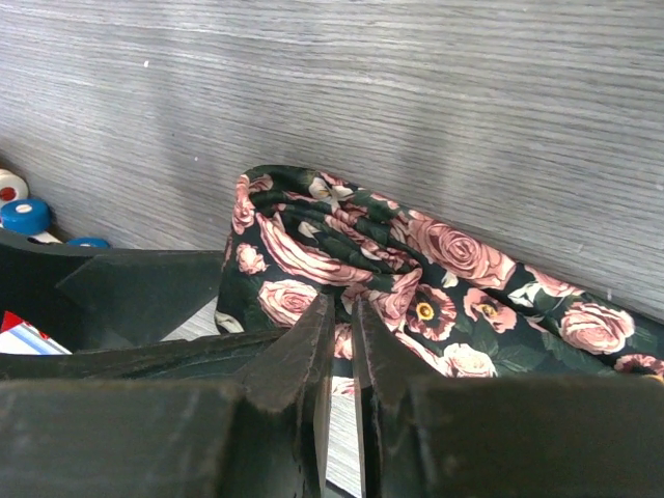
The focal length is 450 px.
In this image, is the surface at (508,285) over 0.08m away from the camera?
Yes.

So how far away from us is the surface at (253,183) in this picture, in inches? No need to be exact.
6

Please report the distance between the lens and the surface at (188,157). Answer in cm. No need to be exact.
21

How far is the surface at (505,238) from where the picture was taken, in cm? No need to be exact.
14

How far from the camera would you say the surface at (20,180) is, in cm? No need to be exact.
31

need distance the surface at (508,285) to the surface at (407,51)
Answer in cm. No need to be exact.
8

